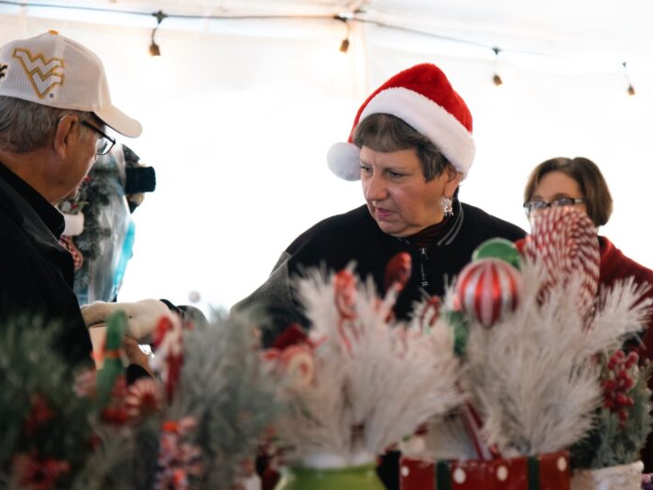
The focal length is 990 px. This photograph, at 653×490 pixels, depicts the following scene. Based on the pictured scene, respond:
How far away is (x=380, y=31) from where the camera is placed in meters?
4.18

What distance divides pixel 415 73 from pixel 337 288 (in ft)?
3.69

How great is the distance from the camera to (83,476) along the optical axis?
2.32 feet

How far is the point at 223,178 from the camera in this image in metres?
3.93

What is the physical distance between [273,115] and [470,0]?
39.9 inches

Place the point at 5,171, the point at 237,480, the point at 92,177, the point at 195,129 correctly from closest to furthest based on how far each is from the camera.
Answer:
the point at 237,480 → the point at 5,171 → the point at 92,177 → the point at 195,129

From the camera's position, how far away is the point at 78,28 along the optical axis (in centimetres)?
348

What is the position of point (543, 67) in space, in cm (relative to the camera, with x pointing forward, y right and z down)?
(489, 108, -89)

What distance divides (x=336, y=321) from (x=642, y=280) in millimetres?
1397

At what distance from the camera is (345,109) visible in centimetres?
415

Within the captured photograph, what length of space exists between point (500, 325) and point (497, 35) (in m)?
3.78

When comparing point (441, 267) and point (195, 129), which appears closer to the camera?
point (441, 267)

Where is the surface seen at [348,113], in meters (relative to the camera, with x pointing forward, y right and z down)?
(4.17, 0.09, -0.56)

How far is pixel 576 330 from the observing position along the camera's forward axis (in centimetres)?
107

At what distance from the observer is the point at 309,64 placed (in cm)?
402

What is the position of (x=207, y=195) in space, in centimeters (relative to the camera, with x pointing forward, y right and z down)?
(390, -47, -19)

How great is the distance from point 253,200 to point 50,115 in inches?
90.0

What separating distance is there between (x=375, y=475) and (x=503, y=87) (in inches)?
158

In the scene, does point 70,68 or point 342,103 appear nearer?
point 70,68

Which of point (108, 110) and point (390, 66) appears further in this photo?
point (390, 66)

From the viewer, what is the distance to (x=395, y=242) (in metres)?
1.91

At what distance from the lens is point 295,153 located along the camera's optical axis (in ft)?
13.4

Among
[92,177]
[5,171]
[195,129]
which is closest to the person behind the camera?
[5,171]
